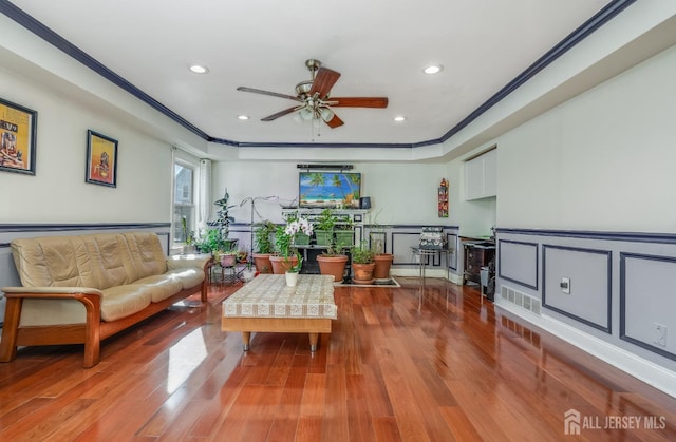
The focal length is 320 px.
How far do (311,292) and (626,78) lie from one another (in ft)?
10.2

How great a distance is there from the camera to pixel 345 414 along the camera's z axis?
1.84 meters

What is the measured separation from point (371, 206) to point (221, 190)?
307 cm

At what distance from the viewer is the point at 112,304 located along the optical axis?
8.48ft

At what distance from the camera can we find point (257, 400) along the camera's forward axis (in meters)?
1.98

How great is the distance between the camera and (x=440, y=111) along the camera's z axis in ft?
14.1

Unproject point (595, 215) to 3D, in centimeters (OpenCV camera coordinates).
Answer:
(226, -5, 282)

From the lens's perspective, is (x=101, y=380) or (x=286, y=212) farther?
(x=286, y=212)

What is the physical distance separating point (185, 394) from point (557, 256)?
349 cm

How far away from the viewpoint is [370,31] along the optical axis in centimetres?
248

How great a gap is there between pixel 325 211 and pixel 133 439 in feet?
15.7

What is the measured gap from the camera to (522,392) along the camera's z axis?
208 cm

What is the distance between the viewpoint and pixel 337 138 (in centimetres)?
576

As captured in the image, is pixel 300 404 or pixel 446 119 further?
pixel 446 119

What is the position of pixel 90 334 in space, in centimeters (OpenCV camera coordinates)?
(-186, 86, 241)

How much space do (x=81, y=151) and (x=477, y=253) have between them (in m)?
5.33

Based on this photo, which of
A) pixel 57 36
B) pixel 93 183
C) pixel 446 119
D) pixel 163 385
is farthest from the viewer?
pixel 446 119

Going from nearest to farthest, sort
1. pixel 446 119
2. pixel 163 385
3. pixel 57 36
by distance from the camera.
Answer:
pixel 163 385 < pixel 57 36 < pixel 446 119

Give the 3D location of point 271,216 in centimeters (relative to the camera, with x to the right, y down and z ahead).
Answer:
(-135, -9, 659)

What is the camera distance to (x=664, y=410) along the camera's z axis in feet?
6.28

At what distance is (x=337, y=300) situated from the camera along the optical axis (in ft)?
14.8

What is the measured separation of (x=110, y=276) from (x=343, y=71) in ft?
10.2

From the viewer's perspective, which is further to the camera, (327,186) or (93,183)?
(327,186)
